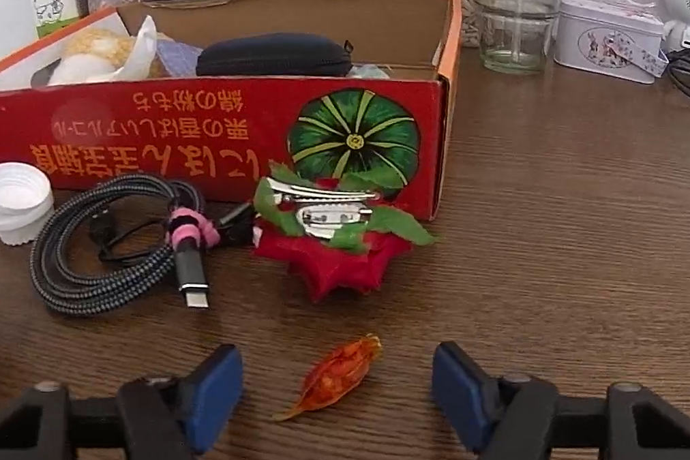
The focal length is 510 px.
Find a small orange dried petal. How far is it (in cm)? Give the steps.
Position in the image: (338, 374)
Edge pixels: (276, 421), (380, 341)
Size in the image = √((380 − 276)² + (421 − 341)²) = 131 px
Real size ≈ 4.3 cm
Distance = focal length × real size / size in the image = 510 × 4.3 / 131 = 16.7 cm
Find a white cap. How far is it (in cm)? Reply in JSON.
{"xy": [16, 200], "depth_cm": 22.9}
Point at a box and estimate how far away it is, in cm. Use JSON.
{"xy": [202, 139], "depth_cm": 23.4}
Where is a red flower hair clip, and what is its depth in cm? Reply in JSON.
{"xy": [338, 241], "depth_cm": 18.1}
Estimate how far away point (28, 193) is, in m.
0.237
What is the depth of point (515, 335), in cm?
18.0
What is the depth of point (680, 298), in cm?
18.6
